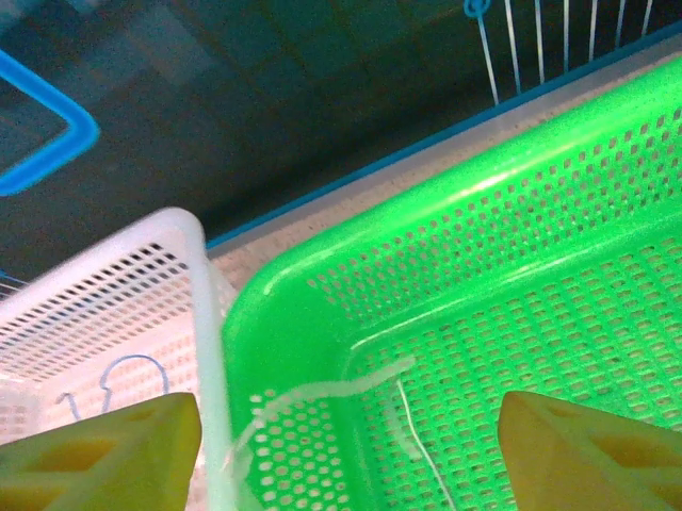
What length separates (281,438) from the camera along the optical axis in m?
0.24

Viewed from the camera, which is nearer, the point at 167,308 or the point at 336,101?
the point at 336,101

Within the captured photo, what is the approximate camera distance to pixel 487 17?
0.28 meters

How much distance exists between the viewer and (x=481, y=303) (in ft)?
0.90

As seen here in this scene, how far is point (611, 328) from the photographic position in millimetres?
239

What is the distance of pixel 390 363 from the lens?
11.37 inches

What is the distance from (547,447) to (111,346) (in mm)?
424

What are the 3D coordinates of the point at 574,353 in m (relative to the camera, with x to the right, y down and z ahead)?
(0.136, 0.055, 0.243)

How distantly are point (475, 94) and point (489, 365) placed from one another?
0.21 m

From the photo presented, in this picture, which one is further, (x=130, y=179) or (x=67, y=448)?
(x=130, y=179)

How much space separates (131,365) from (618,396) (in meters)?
0.39

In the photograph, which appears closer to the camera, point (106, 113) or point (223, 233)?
point (106, 113)

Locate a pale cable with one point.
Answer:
(321, 393)

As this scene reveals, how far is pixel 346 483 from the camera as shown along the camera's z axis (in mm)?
260

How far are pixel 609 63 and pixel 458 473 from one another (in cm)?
32.0

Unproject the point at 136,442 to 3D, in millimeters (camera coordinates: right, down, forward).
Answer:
(-35, 31, 70)

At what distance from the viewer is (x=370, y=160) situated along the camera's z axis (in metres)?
0.38

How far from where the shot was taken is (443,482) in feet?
0.81
